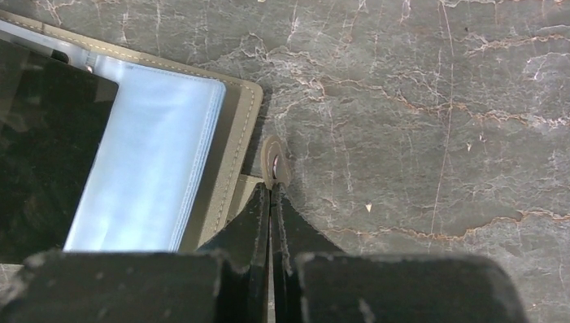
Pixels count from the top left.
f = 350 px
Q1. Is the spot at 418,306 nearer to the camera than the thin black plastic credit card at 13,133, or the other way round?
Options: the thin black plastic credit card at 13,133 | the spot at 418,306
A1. the spot at 418,306

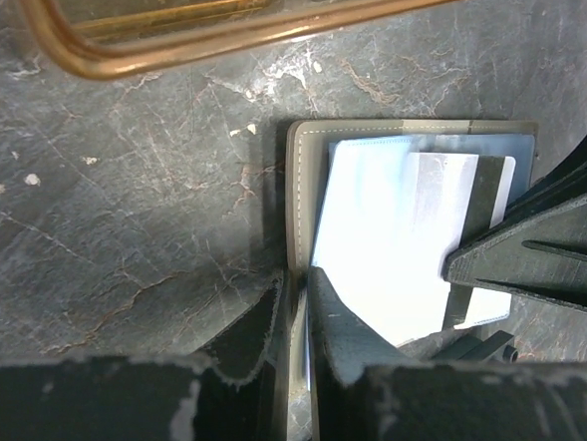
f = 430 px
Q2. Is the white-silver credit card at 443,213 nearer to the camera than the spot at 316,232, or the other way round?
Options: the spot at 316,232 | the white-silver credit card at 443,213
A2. the spot at 316,232

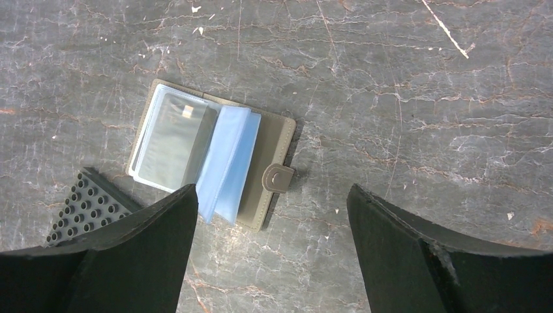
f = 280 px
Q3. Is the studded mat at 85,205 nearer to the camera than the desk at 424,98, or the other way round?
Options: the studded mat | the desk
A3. the desk

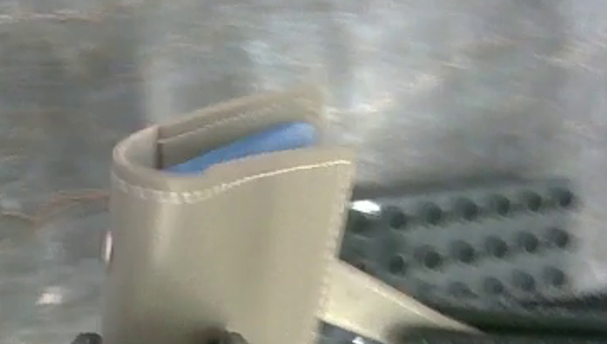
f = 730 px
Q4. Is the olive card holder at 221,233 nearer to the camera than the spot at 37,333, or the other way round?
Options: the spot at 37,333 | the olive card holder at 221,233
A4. the olive card holder at 221,233

